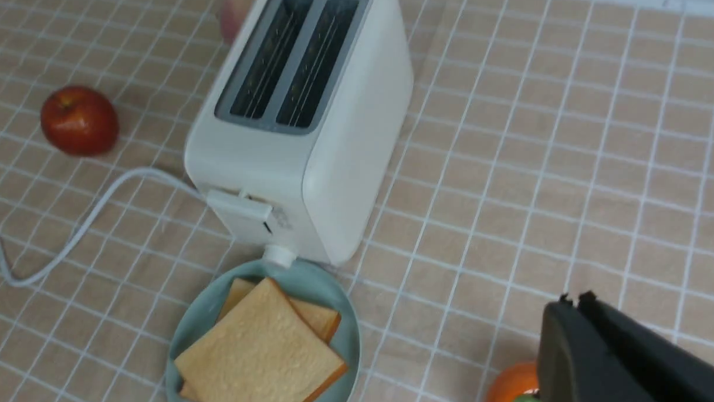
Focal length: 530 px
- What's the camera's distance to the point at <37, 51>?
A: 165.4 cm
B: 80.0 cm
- B: 80.0 cm
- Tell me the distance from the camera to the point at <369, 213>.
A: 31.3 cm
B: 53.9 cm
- B: 53.9 cm
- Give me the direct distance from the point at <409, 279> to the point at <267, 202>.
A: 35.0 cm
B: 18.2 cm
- B: 18.2 cm
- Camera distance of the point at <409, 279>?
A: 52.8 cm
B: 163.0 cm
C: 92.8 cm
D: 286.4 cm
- A: 52.8 cm
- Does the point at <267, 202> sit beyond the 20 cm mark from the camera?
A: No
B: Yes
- B: Yes
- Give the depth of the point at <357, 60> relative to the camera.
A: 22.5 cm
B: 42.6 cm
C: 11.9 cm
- B: 42.6 cm
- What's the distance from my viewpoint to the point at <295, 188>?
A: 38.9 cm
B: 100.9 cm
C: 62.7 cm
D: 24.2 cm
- A: 38.9 cm
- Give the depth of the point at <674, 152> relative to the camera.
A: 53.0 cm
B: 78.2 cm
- A: 53.0 cm
